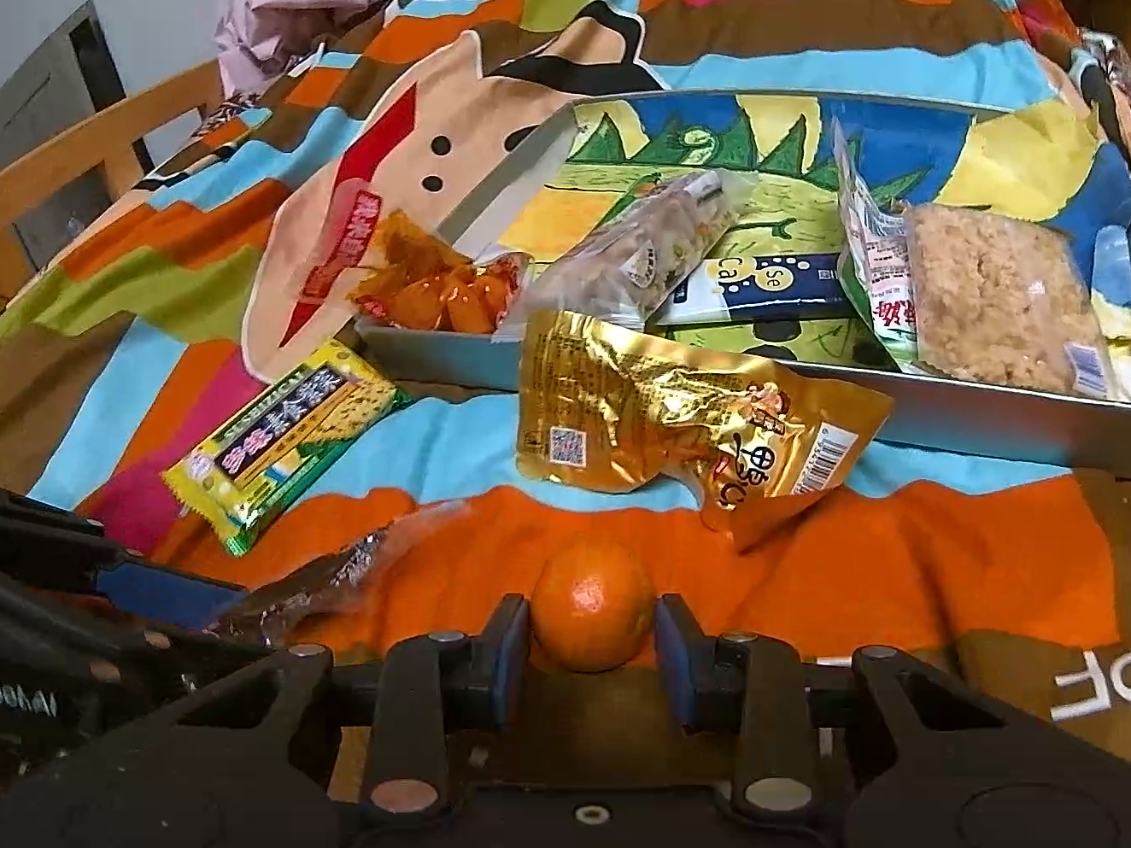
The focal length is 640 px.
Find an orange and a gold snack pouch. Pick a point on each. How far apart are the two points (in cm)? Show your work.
Orange: at (592, 607), depth: about 13.3 cm
Gold snack pouch: at (616, 406), depth: about 21.1 cm
Offset in the image plane: about 4.9 cm
Depth offset = 21.1 - 13.3 = 7.8 cm
Distance = sqrt(offset in the image plane^2 + depth offset^2) = sqrt(4.9^2 + 7.8^2) = 9.2 cm
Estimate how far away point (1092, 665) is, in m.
0.112
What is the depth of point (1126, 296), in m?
0.194
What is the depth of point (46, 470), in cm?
24.4
